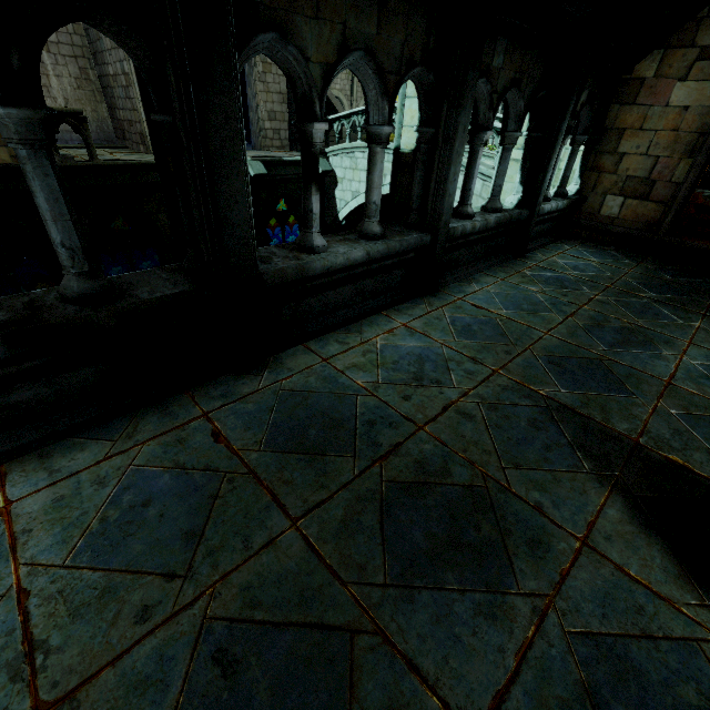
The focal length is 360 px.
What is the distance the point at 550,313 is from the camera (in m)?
5.32

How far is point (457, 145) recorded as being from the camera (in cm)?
455

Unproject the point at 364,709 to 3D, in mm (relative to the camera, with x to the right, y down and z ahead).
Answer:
(44, 1646, 1648)

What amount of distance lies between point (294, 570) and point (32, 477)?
205 cm

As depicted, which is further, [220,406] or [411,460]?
[220,406]

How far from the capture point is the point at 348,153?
14625 mm

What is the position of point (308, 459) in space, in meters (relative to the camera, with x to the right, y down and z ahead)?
(-0.37, 0.83, 2.82)

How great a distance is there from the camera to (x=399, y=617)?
1.96 m

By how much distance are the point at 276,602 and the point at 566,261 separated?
319 inches

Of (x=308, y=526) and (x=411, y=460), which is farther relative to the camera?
(x=411, y=460)

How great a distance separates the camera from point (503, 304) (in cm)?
550

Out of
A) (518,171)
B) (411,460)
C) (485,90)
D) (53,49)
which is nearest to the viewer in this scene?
(411,460)

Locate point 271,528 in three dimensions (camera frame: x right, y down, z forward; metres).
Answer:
(-0.55, 1.14, 2.34)

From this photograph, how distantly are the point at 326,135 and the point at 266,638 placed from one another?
57.5ft

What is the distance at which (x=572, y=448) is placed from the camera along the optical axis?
3074 mm

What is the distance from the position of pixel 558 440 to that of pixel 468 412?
79 cm

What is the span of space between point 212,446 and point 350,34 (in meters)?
3.87

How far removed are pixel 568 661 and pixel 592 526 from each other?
0.93m

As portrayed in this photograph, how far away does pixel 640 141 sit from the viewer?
799 centimetres

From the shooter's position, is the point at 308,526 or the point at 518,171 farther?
the point at 518,171

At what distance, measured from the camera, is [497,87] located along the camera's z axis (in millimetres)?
5023

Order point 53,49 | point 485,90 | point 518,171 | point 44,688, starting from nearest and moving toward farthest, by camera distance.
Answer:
point 44,688
point 485,90
point 518,171
point 53,49

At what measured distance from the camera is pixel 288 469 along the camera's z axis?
8.97 feet
